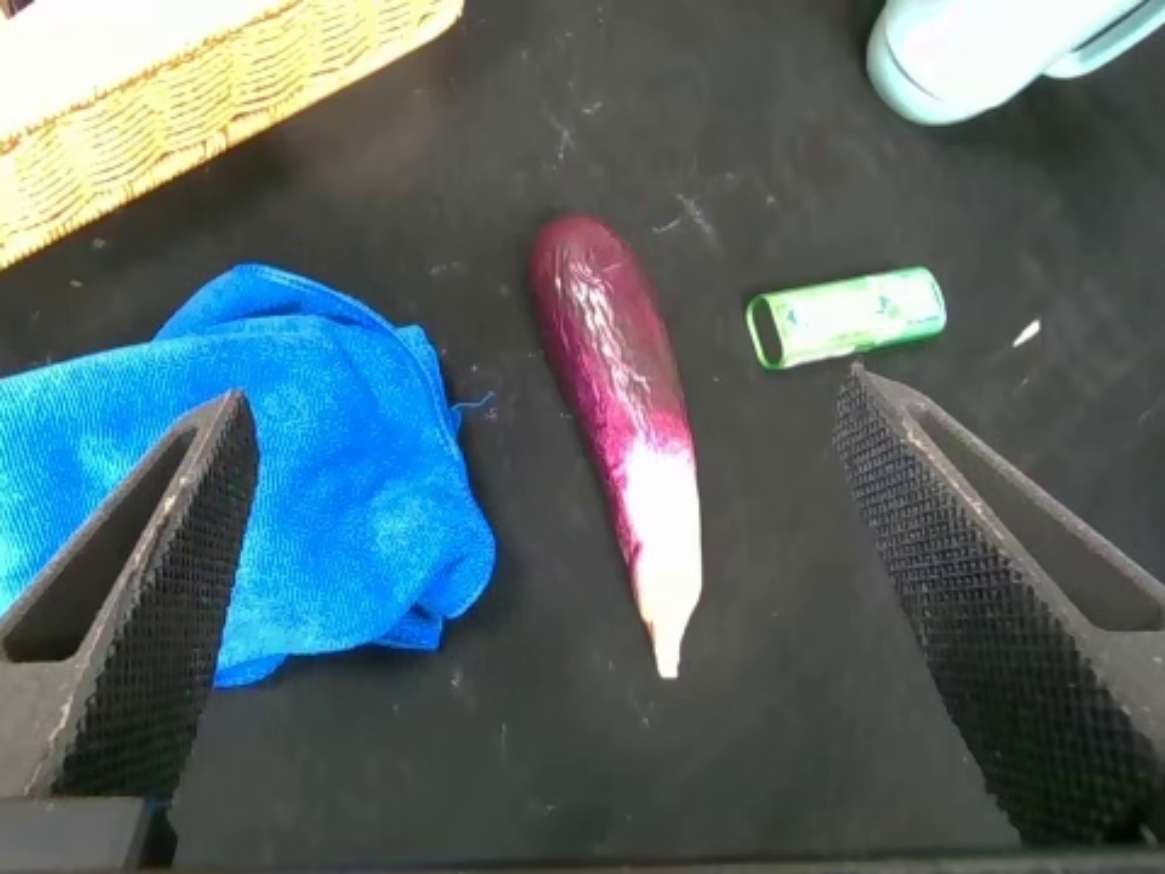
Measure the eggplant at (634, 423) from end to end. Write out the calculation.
Real size ≈ 14.8 cm
Edge pixels: (563, 220), (697, 600)
Apparent size = sqrt((697 - 563)^2 + (600 - 220)^2) = 403 px
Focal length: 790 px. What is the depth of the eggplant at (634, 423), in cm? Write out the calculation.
Depth = focal length * real size / apparent size = 790 * 14.8 / 403 = 29.0 cm
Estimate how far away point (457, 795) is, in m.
0.264
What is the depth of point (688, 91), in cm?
35.8
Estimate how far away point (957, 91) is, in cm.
34.9
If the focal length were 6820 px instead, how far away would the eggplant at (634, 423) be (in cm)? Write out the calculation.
Depth = focal length * real size / apparent size = 6820 * 14.8 / 403 = 250.5 cm
